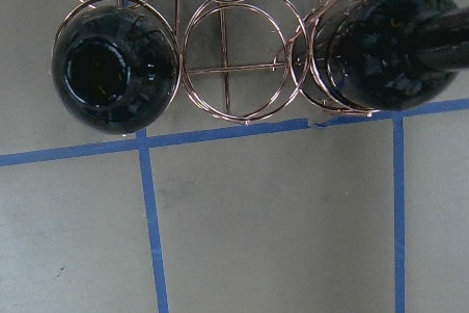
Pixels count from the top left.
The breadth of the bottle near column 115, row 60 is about 2.8 in.
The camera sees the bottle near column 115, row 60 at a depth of 7.2 in.
